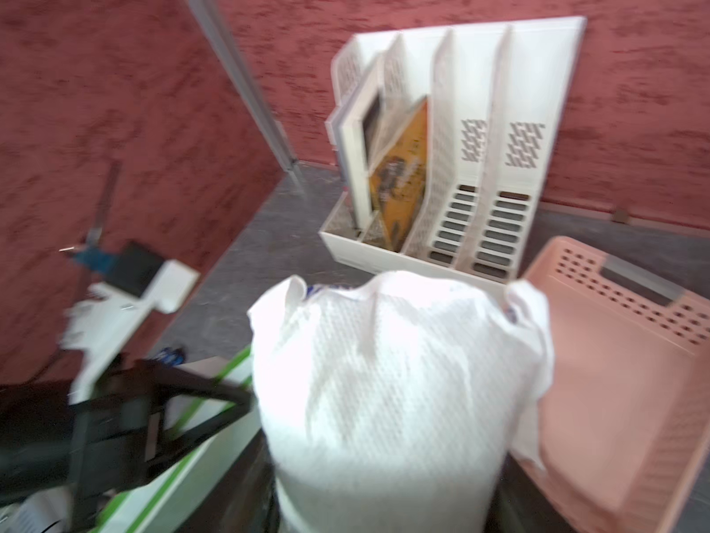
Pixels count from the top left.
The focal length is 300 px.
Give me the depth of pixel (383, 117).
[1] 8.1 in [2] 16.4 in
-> 2
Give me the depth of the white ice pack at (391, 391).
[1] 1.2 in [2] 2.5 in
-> 2
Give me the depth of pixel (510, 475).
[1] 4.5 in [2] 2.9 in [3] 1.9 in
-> 2
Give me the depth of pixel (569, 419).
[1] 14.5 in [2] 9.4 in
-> 1
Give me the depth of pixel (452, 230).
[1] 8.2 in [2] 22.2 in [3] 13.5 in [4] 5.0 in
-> 2
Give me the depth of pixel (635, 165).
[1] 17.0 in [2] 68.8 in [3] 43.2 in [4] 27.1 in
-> 1
